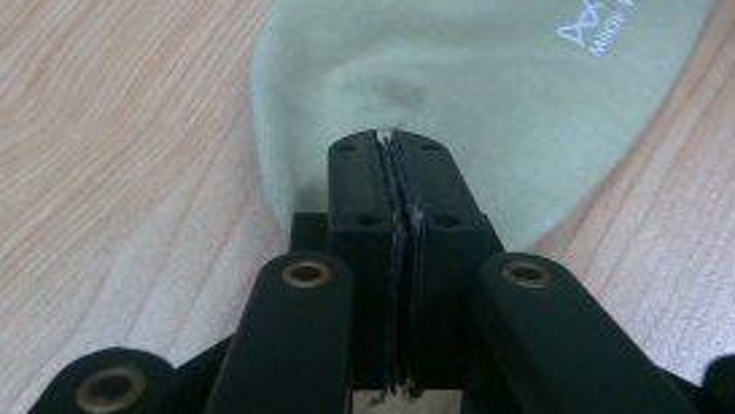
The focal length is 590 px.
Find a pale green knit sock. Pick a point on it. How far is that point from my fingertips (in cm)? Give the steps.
Where the fingertips would meet: pixel (378, 203), depth ≈ 11.4 cm
Pale green knit sock: pixel (485, 25), depth ≈ 12.7 cm
Forward = object depth − fingertip depth = 12.7 − 11.4 = 1.3 cm
Right of the fingertips ≈ 2.5 cm
Down from the fingertips ≈ -3.8 cm
Distance = √(forward² + right² + down²) = √(1.3² + 2.5² + (-3.8)²) = 4.7 cm
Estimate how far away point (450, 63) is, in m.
0.112
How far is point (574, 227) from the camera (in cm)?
10.9
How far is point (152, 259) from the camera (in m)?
0.116
